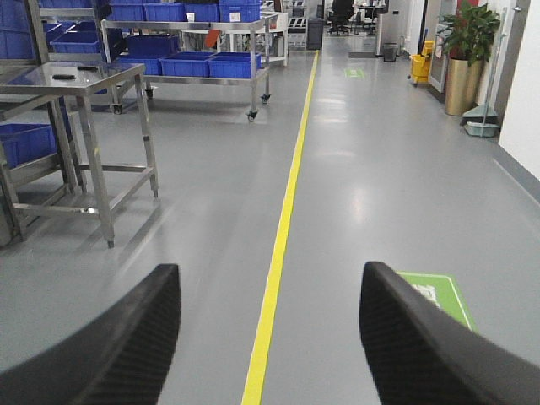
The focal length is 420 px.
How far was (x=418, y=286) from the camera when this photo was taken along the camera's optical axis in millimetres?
1771

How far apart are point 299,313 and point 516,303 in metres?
0.87

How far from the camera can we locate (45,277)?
1837 mm

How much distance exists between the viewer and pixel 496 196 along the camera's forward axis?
255.8cm

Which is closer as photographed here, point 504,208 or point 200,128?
point 504,208

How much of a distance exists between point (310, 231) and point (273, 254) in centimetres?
28.2

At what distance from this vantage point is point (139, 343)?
86 millimetres

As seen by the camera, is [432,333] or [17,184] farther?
[17,184]

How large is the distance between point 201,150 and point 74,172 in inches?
39.31

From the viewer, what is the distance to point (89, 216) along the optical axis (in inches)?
78.84

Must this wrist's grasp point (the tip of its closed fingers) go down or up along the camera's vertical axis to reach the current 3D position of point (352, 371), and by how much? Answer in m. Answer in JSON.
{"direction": "down", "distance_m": 0.564}

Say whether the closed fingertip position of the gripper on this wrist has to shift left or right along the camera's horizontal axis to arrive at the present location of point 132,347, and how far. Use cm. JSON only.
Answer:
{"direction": "left", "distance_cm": 2.7}

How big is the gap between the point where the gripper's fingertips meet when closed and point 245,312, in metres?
1.57

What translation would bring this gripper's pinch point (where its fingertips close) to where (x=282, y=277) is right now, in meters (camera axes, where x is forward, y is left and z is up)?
(1.704, -0.051, -0.353)

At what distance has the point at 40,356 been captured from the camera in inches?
2.81

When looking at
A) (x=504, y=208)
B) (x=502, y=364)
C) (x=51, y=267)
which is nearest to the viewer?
(x=502, y=364)

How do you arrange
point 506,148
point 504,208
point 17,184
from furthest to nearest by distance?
point 506,148 > point 504,208 > point 17,184

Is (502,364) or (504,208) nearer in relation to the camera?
(502,364)

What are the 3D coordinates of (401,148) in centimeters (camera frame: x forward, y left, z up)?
(334.3, -104.3, 33.2)

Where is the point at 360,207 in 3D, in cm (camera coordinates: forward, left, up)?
(242.2, -52.3, -10.2)

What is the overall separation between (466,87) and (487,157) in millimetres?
1214

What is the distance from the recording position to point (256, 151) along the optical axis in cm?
328.8

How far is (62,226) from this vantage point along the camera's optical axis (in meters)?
2.23

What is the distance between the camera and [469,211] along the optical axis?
7.806 ft

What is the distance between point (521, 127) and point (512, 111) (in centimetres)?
17.3

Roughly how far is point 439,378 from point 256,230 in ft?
6.94

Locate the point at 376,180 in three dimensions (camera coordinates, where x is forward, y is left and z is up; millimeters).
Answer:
(2768, -703, 63)
